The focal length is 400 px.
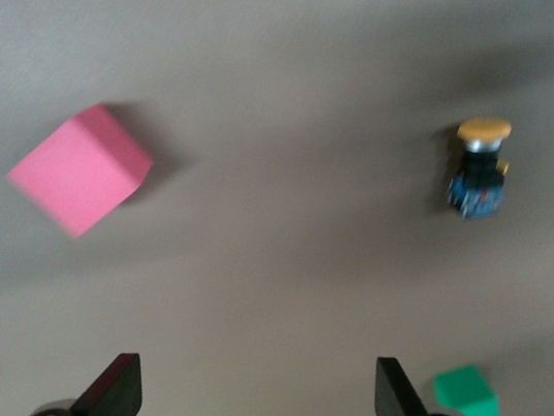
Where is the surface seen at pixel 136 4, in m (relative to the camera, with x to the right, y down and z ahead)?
(-0.097, -0.140, 0.284)

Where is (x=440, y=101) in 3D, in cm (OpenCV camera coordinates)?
(13.5, -8.8, 33.2)

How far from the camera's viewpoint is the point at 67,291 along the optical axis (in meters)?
0.363

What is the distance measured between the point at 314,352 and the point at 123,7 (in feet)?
1.171

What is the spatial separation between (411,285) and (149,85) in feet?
1.000

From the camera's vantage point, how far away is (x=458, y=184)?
346mm

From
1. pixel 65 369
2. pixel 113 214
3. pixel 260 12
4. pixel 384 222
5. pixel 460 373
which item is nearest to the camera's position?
pixel 260 12

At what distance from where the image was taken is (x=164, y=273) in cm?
36.7

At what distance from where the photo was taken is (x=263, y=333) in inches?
15.98

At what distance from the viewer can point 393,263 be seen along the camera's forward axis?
390 mm

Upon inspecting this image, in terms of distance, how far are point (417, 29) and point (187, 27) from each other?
0.565ft

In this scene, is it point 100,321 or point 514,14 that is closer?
point 514,14

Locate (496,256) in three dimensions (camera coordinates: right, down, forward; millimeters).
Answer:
(224, 50, 400)

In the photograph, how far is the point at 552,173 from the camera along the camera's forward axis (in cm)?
37.1

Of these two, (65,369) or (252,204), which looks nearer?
(252,204)

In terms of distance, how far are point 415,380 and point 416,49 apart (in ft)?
1.182

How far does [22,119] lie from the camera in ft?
0.996

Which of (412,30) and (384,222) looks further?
(384,222)

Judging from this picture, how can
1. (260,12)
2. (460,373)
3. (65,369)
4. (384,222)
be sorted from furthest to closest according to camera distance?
(460,373)
(65,369)
(384,222)
(260,12)

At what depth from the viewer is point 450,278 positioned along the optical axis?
1.326 feet

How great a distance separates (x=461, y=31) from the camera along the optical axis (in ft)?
1.026

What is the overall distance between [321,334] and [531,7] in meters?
0.341
